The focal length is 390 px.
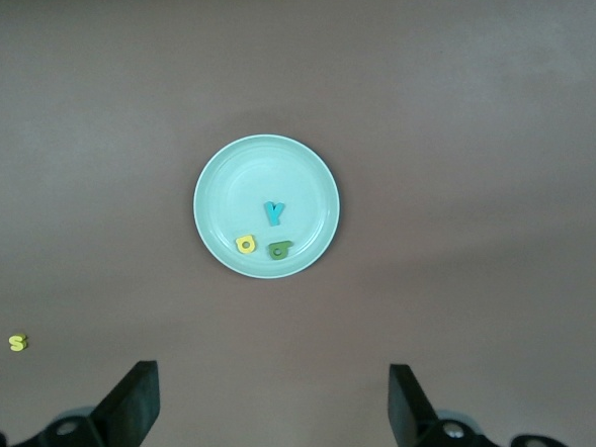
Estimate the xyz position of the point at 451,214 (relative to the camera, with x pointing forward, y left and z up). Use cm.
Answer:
(56.0, -22.2, 1.2)

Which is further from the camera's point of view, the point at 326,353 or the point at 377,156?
the point at 326,353

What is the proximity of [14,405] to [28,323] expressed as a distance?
143mm

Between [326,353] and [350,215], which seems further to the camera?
[326,353]

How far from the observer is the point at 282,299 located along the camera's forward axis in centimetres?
58.2

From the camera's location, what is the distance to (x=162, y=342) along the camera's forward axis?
0.593 m

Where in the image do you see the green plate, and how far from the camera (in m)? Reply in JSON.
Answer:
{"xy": [220, 178], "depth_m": 0.538}

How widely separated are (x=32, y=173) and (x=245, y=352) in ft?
1.304

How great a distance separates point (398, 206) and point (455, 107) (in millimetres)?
156

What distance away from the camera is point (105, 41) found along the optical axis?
519mm

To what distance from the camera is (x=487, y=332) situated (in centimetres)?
59.1

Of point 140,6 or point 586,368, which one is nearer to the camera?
point 140,6

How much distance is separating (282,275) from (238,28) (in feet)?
1.103

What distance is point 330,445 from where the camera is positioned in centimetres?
62.5

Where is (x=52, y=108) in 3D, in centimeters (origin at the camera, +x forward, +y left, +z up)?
(53.3, 33.3, 15.6)

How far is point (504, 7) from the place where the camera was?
1.688ft

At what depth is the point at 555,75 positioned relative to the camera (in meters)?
0.528

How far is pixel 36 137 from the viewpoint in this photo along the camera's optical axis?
53.9 centimetres
